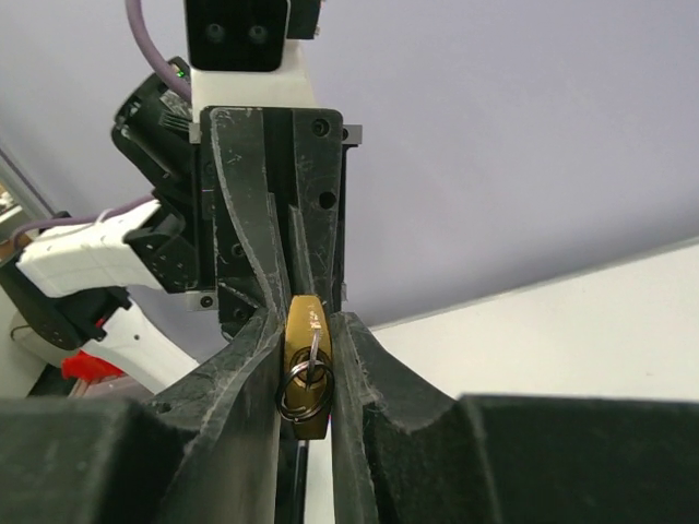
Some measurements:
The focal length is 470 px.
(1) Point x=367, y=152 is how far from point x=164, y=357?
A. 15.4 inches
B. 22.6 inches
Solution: A
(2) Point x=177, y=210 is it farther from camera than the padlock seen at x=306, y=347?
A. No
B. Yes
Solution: B
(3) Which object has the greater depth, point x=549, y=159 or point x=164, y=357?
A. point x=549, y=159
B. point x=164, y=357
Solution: A
